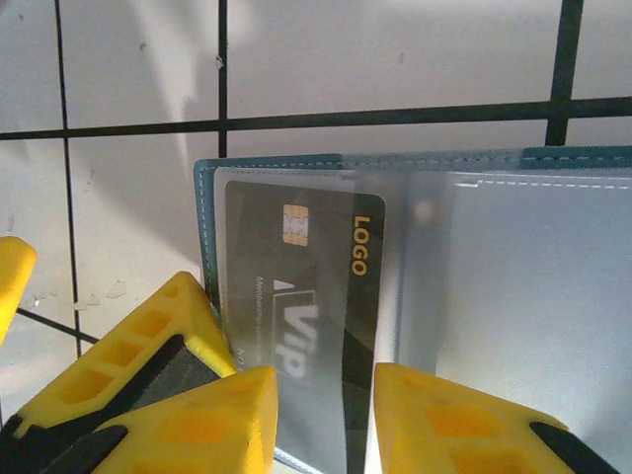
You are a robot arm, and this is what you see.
Query: How much distance lies between the card holder at pixel (x=513, y=257) and pixel (x=15, y=278), point to point in mm?
Result: Approximately 199 millimetres
Query: Along the viewing direction, how far away is the card holder at pixel (x=513, y=257) in mm?
Result: Approximately 86 millimetres
Query: I want to know how far the dark credit card at pixel (x=316, y=267) is from the camera. (in mm)
Result: Approximately 110 millimetres
